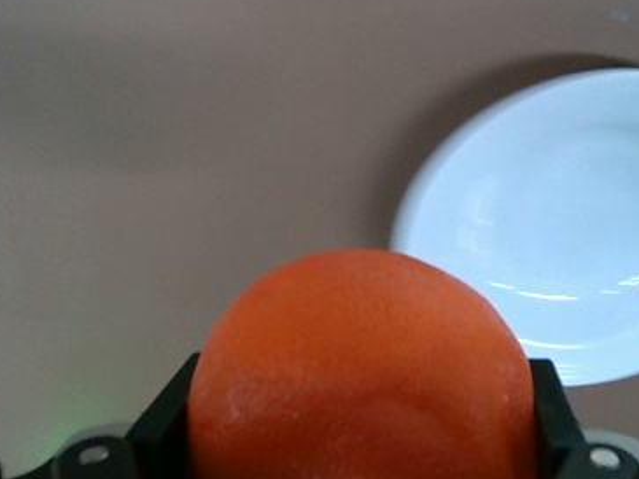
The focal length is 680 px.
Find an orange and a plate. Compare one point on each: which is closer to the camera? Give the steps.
Orange: pixel (363, 422), depth: about 11.3 cm
Plate: pixel (611, 203), depth: about 39.7 cm
Compare the depths: 11.3 < 39.7
Closer to the camera: orange
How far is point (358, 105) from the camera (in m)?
0.36
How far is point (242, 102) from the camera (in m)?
0.36
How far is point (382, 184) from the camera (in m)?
0.39
